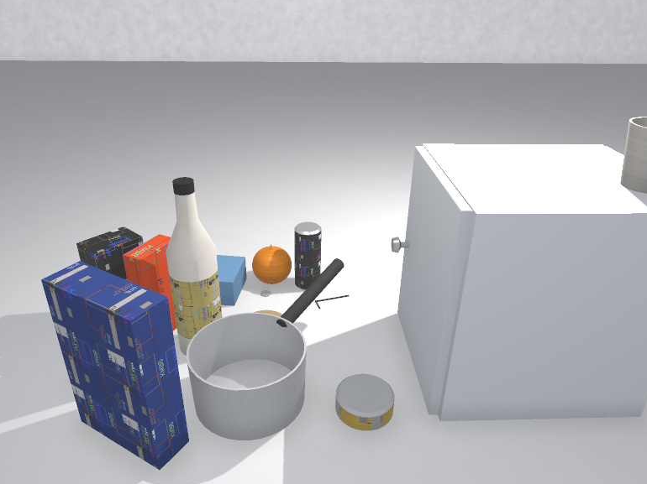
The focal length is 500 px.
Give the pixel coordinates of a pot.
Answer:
[252, 364]

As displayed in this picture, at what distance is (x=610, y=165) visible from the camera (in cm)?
73.6

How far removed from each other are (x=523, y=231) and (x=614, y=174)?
0.222 m

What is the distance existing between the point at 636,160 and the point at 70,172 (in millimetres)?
1559

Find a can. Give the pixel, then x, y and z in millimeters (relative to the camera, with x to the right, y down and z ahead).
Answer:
(307,253), at (-32, 23, 980)

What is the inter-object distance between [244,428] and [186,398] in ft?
0.425

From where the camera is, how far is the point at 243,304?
0.977 m

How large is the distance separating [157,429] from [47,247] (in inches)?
28.74

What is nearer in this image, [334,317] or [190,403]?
[190,403]

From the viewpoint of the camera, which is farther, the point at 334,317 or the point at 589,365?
the point at 334,317

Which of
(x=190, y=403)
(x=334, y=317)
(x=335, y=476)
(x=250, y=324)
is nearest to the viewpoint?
(x=335, y=476)

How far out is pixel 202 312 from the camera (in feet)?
2.614

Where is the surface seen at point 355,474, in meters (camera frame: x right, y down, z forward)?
(0.042, 0.300, 0.646)

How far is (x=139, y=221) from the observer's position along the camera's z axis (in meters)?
1.294

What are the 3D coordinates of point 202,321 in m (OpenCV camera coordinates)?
(-0.194, 0.128, 0.804)

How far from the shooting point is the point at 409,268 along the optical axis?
85.2 centimetres

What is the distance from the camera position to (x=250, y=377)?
2.597 ft

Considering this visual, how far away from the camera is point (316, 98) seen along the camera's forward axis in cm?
267.4

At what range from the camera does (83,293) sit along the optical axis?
22.70 inches

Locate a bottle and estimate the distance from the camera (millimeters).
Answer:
(191, 268), 755 millimeters
